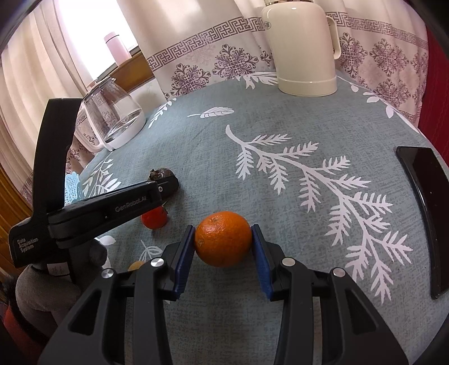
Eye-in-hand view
(1) Which of the tomato @ 153,219 or the orange @ 223,233 could the wrist camera touch with a longer straight move?
[A] the tomato [B] the orange
Solution: A
(2) Suppose a radar at the camera lens pinged once. Would the echo off the orange @ 223,233 arrive before the echo off the dark fruit @ 160,173?
[A] no [B] yes
Solution: B
(3) Is the orange @ 223,233 the wrong answer to 'which is more to the right in this image, the orange @ 223,233 or the tomato @ 153,219?'
[A] yes [B] no
Solution: B
(4) Going left to right through the image, is the tomato @ 153,219 the first of the orange @ 223,233 and the tomato @ 153,219 you would count?
[A] no [B] yes
Solution: B
